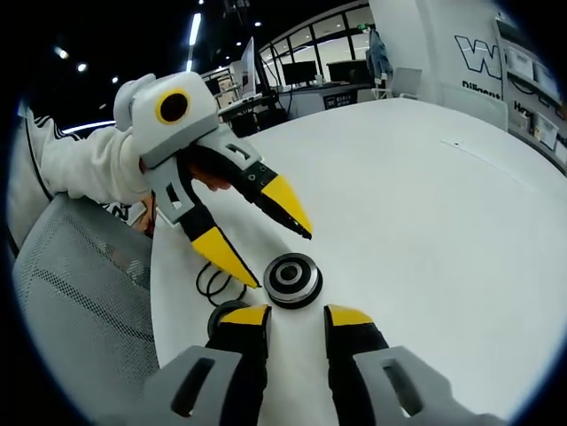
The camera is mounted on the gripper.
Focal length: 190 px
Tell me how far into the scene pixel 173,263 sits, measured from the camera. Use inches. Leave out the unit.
7.6
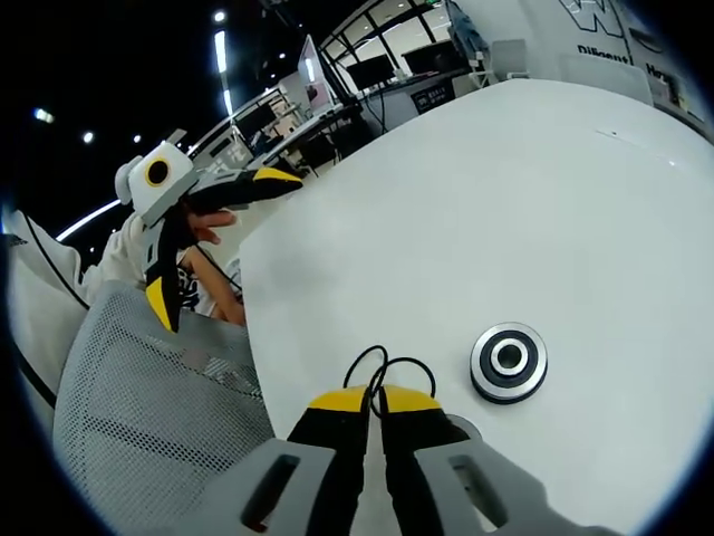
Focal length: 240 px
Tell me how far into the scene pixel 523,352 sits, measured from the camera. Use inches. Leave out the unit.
3.6
